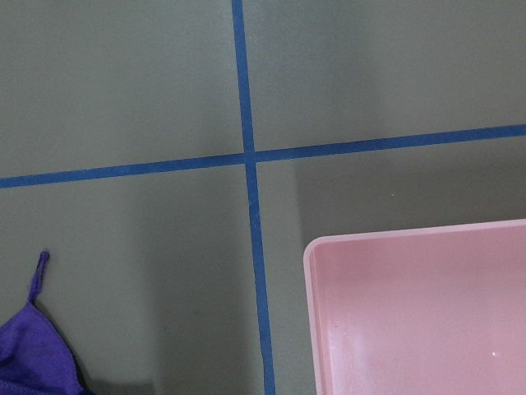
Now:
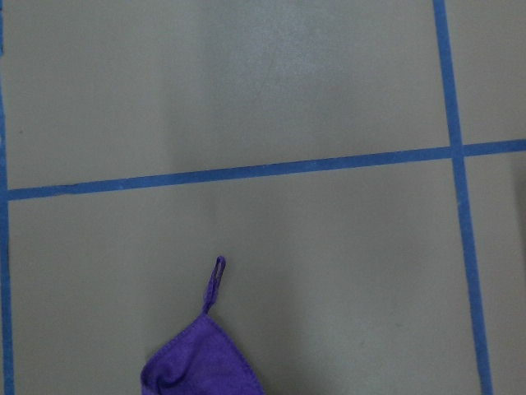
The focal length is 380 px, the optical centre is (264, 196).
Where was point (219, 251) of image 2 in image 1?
[44, 247]
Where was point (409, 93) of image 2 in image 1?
[210, 105]
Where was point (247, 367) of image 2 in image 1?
[66, 349]
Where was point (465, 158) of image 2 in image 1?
[256, 163]
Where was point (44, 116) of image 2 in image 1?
out of view
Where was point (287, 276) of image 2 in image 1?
[102, 269]
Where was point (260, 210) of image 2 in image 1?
[80, 210]
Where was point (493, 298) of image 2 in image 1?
[277, 288]
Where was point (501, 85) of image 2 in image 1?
[290, 97]
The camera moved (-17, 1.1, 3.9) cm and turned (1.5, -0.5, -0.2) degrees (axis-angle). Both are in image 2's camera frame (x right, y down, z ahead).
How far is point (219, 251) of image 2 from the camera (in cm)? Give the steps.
In image 1: (44, 247)
Lens distortion: small
With the camera's turn undone = (44, 247) rotated by (-1.5, 0.5, 0.2) degrees = (47, 256)
Parallax in x = 47 - 219 = -172 px
Pixels from centre = 47 - 264 = -217 px
Depth = (focal length * move right - pixels from centre * move ahead) / parallax = (380 * (-17) - (-217) * 3.9) / (-172) = (-6460 - (-846.3)) / (-172) = -5613.7 / (-172) = 32.6 cm
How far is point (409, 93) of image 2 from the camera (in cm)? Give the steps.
In image 1: (210, 105)
Lens distortion: small
With the camera's turn undone = (210, 105) rotated by (-1.5, 0.5, 0.2) degrees = (214, 115)
Parallax in x = 214 - 409 = -195 px
Pixels from centre = 214 - 264 = -50 px
Depth = (focal length * move right - pixels from centre * move ahead) / parallax = (380 * (-17) - (-50) * 3.9) / (-195) = (-6460 - (-195)) / (-195) = -6265 / (-195) = 32.1 cm
